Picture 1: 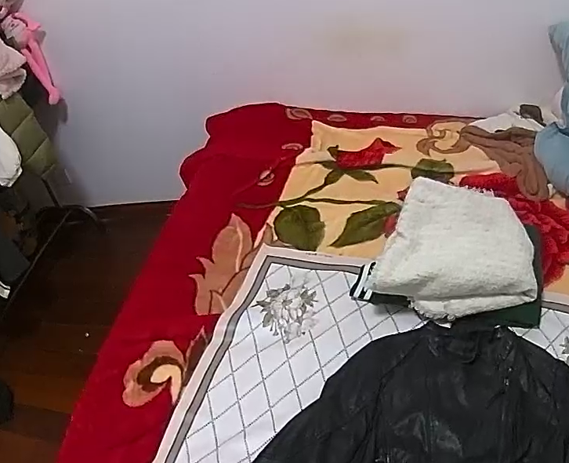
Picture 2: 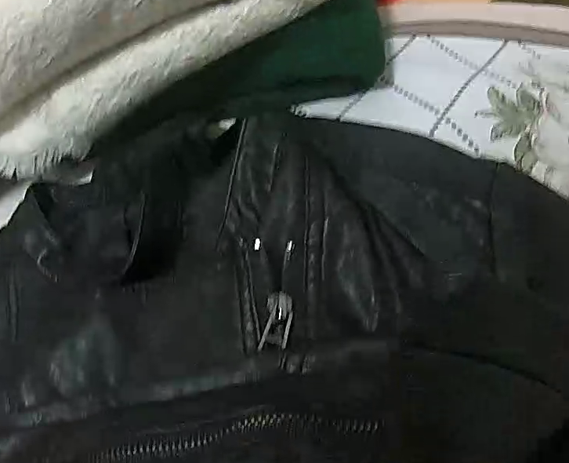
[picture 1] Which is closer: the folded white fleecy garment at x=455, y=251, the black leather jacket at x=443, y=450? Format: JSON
{"answer": "black leather jacket"}
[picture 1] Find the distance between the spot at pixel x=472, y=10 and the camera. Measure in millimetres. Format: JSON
{"answer_mm": 1200}
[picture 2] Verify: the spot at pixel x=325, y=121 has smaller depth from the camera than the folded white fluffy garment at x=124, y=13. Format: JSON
{"answer": false}
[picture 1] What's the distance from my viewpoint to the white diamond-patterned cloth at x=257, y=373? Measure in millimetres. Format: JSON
{"answer_mm": 665}
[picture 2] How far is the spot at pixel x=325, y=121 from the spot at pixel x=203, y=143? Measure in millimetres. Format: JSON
{"answer_mm": 71}
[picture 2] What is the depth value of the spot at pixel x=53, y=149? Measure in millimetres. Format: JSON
{"answer_mm": 269}
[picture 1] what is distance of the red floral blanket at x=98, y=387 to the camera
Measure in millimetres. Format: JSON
{"answer_mm": 690}
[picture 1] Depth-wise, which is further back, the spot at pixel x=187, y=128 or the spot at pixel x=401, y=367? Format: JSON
{"answer": "spot at pixel x=187, y=128"}
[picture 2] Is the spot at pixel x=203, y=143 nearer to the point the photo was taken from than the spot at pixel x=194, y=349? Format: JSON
{"answer": false}
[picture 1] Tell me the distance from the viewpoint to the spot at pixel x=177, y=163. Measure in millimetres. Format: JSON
{"answer_mm": 1843}
